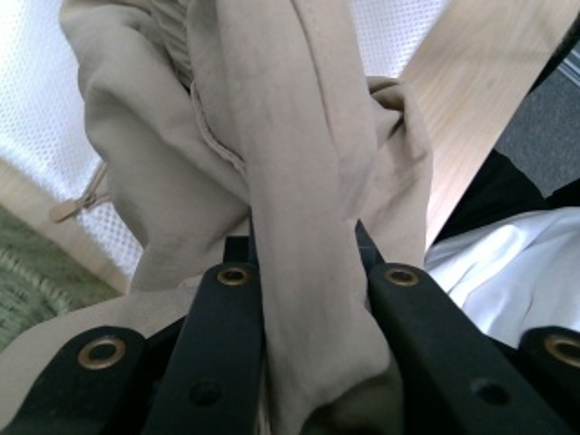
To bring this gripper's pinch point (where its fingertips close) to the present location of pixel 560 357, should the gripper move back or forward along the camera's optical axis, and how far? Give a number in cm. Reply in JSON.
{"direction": "back", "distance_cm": 4.9}

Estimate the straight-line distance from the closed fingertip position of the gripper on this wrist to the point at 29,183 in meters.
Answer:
0.245

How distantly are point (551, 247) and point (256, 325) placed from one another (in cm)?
35.8

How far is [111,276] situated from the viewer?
0.269 meters

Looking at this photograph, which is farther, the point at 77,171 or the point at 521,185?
the point at 521,185

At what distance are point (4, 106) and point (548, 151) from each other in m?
1.232

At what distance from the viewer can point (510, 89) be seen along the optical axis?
360 mm

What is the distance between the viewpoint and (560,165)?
1103 millimetres

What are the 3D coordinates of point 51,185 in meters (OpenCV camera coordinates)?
(-0.168, -0.022, 0.268)

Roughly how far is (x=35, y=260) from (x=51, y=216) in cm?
3.2

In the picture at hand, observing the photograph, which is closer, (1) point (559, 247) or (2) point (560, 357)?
(2) point (560, 357)

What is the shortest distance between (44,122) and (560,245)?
42.0 cm

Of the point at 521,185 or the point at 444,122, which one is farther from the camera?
the point at 521,185

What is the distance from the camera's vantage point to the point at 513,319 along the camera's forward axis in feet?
1.030

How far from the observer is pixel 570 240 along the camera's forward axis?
0.346 metres

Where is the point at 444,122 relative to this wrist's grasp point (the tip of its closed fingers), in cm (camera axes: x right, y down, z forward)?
(12.8, -8.3, 23.0)

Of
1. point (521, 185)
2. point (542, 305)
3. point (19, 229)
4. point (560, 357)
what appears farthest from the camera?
point (521, 185)

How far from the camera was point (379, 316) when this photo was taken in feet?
0.249

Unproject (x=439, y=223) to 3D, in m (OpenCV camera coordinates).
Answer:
(0.122, 0.005, 0.330)

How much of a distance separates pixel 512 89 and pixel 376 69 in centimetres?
13.0

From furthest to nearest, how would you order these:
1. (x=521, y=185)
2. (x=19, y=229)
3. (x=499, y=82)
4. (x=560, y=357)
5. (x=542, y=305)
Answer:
(x=521, y=185) > (x=499, y=82) > (x=542, y=305) > (x=19, y=229) > (x=560, y=357)

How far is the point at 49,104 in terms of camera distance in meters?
0.272

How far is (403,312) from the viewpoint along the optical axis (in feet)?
0.232

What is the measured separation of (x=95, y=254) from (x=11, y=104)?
122 mm

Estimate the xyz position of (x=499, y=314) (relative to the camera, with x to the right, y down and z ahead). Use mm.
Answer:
(165, 77, 320)

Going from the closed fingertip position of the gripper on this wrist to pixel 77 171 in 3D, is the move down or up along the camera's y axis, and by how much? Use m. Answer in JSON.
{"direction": "up", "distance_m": 0.035}

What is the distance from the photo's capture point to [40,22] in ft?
0.909
